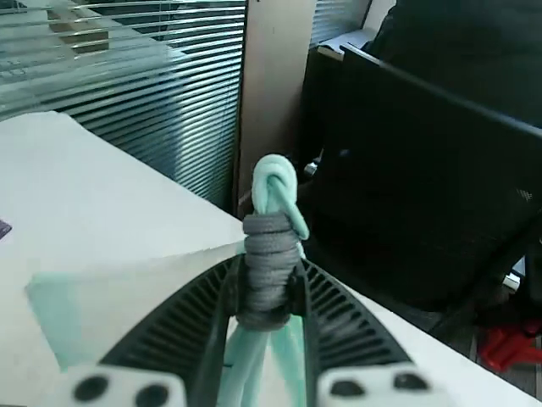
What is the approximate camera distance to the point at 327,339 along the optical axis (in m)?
0.094

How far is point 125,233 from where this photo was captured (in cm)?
52.1

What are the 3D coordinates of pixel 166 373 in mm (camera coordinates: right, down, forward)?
(-24, 36, 81)

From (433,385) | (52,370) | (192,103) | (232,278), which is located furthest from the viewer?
(192,103)

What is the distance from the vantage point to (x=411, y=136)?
719mm

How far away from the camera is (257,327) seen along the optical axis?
128mm

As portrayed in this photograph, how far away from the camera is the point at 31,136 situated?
0.631 metres

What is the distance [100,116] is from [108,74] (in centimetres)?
9.7

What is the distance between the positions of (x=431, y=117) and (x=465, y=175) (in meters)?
0.121

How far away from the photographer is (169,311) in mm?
101

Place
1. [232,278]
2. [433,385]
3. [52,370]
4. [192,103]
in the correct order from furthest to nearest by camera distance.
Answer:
[192,103] > [52,370] > [232,278] > [433,385]

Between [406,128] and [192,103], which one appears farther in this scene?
[192,103]

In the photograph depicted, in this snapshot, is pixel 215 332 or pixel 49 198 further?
pixel 49 198

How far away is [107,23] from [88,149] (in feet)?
1.084

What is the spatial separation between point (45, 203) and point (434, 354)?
55.7 centimetres

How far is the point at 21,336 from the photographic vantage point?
0.389 meters

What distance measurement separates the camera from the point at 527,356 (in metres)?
1.288

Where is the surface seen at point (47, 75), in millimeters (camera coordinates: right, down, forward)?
(-449, -248, 743)

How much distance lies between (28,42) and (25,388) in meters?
0.606

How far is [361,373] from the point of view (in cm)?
7.9

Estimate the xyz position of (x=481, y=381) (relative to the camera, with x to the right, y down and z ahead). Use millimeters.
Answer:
(251, 219, 473)

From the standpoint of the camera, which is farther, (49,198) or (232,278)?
(49,198)

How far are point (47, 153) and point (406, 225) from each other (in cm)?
66.3
